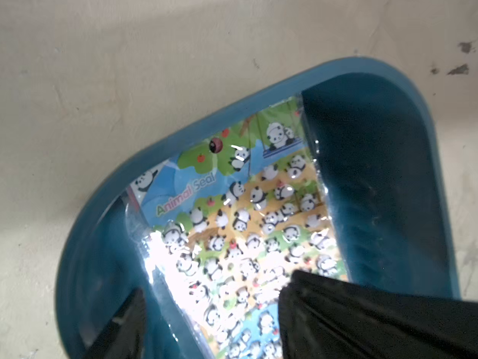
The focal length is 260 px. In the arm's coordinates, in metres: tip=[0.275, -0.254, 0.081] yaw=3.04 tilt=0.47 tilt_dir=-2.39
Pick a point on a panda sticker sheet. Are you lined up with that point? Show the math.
Panda sticker sheet: pixel (231, 205)
Spot straight below the gripper: (186, 241)
Offset right in the image ≈ 0.026 m
Offset up in the image ≈ 0.017 m
Image right, in the arm's axes = (cos(yaw), sin(yaw)) = (cos(3.04), sin(3.04)) = (-0.995, 0.101)
Image up, in the arm's axes = (-sin(yaw), cos(yaw)) = (-0.101, -0.995)
Move = offset right × image right + offset up × image up = 0.026 × (-0.995, 0.101) + 0.017 × (-0.101, -0.995) = (-0.028, -0.014) m
New position = tip + move = (0.275, -0.254) + (-0.028, -0.014) = (0.247, -0.268) m
Length of the move = √((-0.028)² + (-0.014)²) = 0.031 m
Lined up (within 0.02 m)? 0.031 ≥ 0.02, so no
